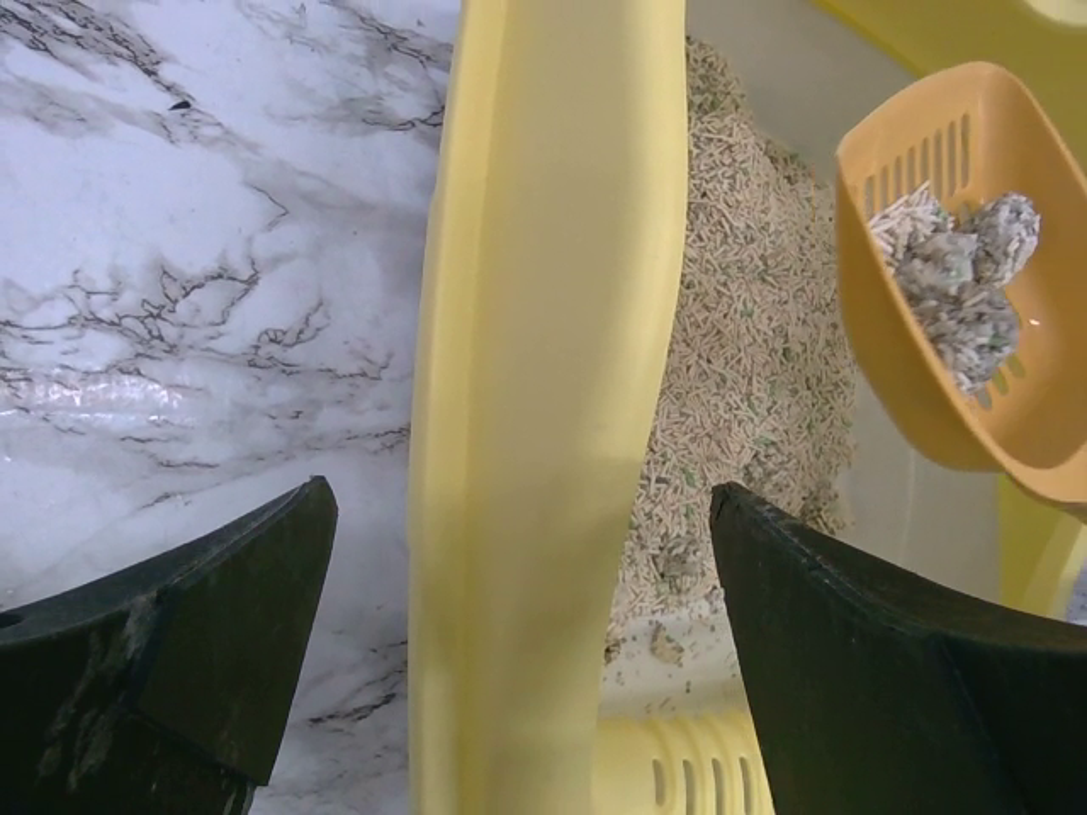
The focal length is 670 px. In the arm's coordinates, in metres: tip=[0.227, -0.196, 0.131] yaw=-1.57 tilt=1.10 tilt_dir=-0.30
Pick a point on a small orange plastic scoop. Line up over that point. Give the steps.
Small orange plastic scoop: pixel (968, 131)
Where the gripper would land: (464, 501)
Offset right in the picture ~ 0.133 m
Offset up in the picture ~ 0.110 m
Picture right, in the arm's axes = (cos(yaw), sin(yaw)) = (cos(-1.57), sin(-1.57)) = (0.001, -1.000)
Picture up, in the arm's axes = (-sin(yaw), cos(yaw)) = (1.000, 0.001)
Move = offset right * picture right + offset up * picture up = 0.133 * (0.001, -1.000) + 0.110 * (1.000, 0.001) = (0.110, -0.133) m
New position = tip + move = (0.227, -0.196) + (0.110, -0.133) = (0.337, -0.329) m
Length of the move = sqrt(0.110**2 + (-0.133)**2) = 0.173 m
Already lined up (within 0.02 m)? 0.173 >= 0.02, so no
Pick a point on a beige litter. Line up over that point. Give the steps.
Beige litter: pixel (760, 377)
Where the gripper would land: (464, 501)
Offset right in the picture ~ 0.182 m
Offset up in the picture ~ 0.063 m
Picture right, in the arm's axes = (cos(yaw), sin(yaw)) = (cos(-1.57), sin(-1.57)) = (0.001, -1.000)
Picture up, in the arm's axes = (-sin(yaw), cos(yaw)) = (1.000, 0.001)
Move = offset right * picture right + offset up * picture up = 0.182 * (0.001, -1.000) + 0.063 * (1.000, 0.001) = (0.063, -0.182) m
New position = tip + move = (0.227, -0.196) + (0.063, -0.182) = (0.290, -0.378) m
Length of the move = sqrt(0.063**2 + (-0.182)**2) = 0.193 m
Already lined up (within 0.02 m)? 0.193 >= 0.02, so no
